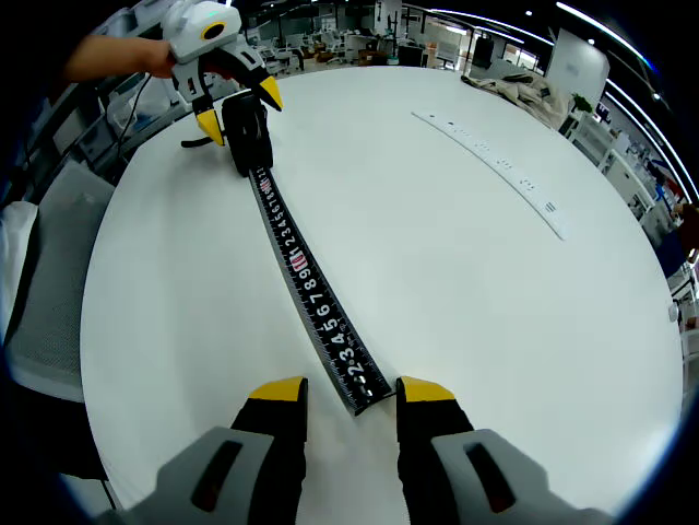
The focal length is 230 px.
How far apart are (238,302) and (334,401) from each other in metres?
0.10

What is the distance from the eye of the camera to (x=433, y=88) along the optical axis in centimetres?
41.9

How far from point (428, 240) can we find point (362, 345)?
0.334 feet

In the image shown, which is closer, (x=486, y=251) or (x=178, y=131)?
(x=486, y=251)

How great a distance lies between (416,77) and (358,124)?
17.43 inches

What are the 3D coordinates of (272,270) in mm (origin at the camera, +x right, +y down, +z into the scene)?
(-60, 0, 164)

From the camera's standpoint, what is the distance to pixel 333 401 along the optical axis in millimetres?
121

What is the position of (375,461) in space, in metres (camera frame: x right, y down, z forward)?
(0.013, 0.112, 0.102)

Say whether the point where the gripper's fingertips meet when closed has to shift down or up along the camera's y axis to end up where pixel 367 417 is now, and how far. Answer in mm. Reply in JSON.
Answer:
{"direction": "down", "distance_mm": 24}

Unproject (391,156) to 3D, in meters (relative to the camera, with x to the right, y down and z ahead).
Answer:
(0.043, -0.127, 0.235)

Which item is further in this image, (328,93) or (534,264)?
(328,93)

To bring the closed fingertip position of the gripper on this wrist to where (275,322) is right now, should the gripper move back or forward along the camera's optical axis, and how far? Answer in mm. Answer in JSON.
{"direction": "forward", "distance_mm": 20}

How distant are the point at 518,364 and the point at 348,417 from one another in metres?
0.12

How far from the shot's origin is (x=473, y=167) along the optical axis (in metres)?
0.23

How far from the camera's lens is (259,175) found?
0.691 ft

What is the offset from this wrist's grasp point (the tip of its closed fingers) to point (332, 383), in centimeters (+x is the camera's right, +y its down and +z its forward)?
(-1.6, 0.6, 0.1)

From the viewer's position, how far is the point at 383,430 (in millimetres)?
112

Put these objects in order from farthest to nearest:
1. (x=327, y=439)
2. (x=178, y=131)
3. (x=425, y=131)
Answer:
(x=178, y=131) → (x=425, y=131) → (x=327, y=439)

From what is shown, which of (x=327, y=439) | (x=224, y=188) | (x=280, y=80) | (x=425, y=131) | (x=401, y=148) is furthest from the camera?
(x=280, y=80)

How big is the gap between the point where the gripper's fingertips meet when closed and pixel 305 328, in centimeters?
4.6

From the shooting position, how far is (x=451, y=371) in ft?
0.42

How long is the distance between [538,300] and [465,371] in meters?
0.10

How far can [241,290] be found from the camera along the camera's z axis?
0.511 feet

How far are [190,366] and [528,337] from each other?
252 millimetres

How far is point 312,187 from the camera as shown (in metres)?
0.21

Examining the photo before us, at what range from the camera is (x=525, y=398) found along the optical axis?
113 millimetres
